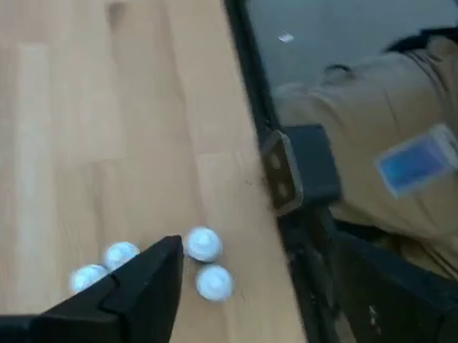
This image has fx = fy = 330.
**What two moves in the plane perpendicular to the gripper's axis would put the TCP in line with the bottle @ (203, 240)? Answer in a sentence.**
You'd move 0.020 m to the left and 0.026 m down.

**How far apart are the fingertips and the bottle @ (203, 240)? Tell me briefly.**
approx 0.056 m

